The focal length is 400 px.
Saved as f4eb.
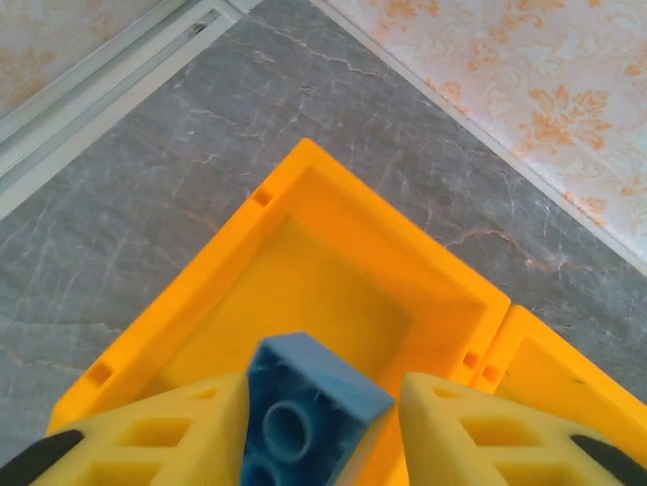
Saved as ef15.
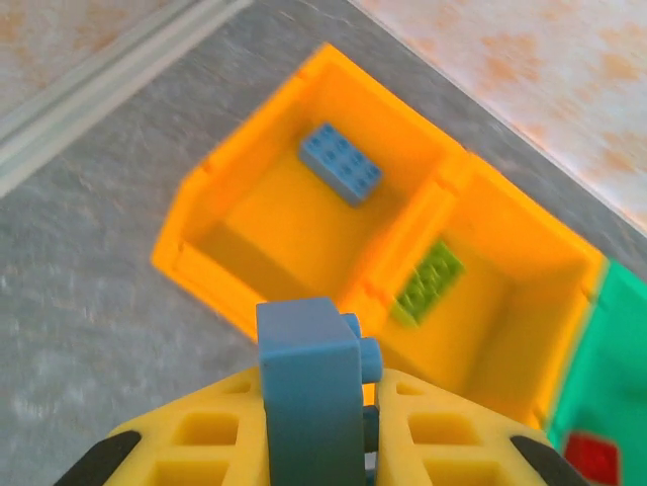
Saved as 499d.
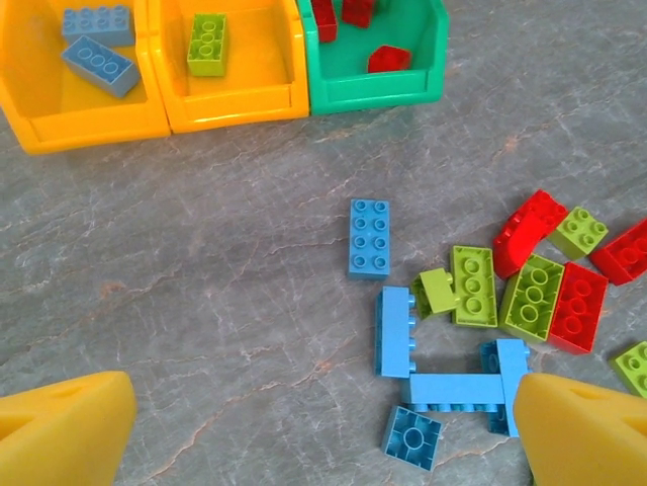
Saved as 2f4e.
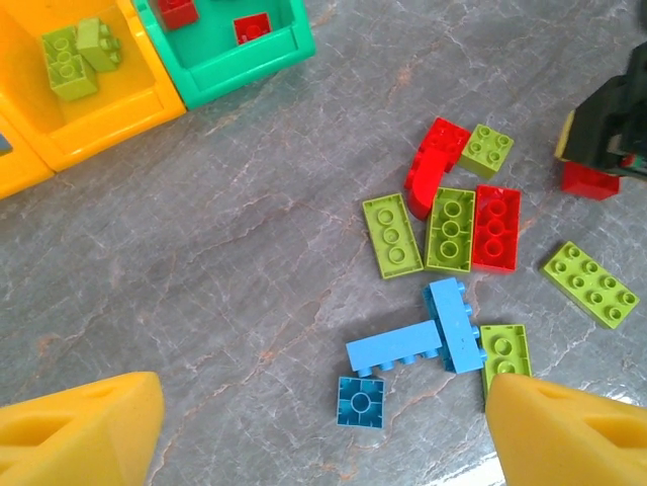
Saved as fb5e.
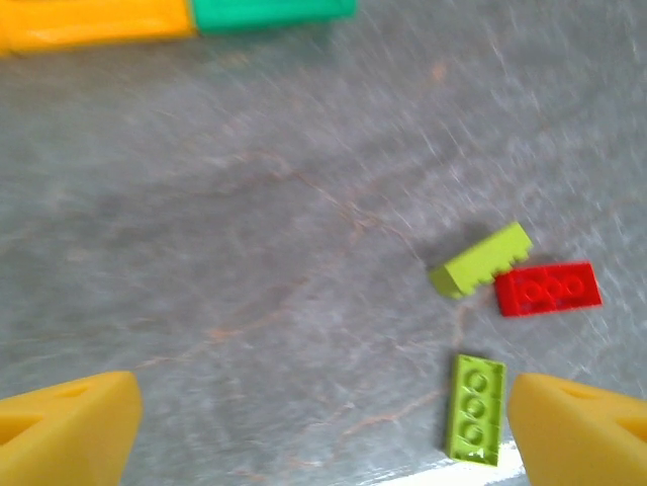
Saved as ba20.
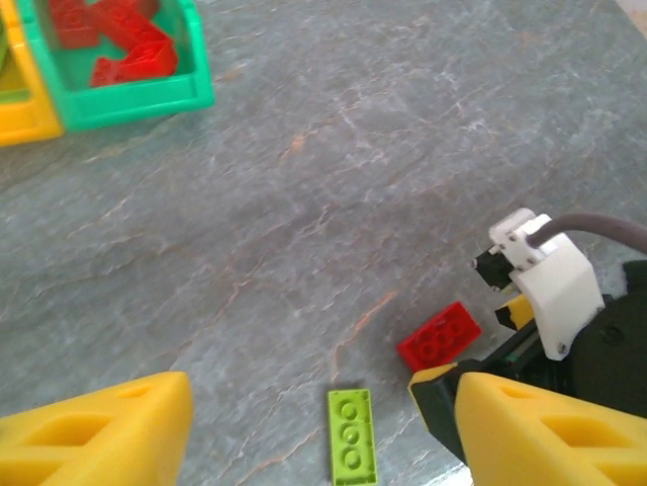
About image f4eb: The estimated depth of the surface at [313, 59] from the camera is 28.3 cm.
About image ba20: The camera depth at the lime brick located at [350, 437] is 29.0 cm.
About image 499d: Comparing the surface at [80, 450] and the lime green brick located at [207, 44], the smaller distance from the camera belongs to the surface at [80, 450].
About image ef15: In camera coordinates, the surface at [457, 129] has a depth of 37.3 cm.
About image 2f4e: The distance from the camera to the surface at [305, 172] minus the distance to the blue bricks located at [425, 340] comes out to 7.0 cm.
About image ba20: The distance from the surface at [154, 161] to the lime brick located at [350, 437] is 27.8 cm.
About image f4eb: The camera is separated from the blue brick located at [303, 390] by 9.6 cm.
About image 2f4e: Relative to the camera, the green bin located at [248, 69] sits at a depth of 33.0 cm.
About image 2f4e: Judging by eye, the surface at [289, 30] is 32.5 cm from the camera.
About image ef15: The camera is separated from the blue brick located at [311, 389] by 7.0 cm.
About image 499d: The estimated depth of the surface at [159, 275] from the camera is 32.2 cm.
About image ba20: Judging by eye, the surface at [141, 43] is 34.9 cm from the camera.
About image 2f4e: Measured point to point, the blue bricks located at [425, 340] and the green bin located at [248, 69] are 25.6 cm apart.
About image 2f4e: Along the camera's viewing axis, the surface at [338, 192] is 33.5 cm out.
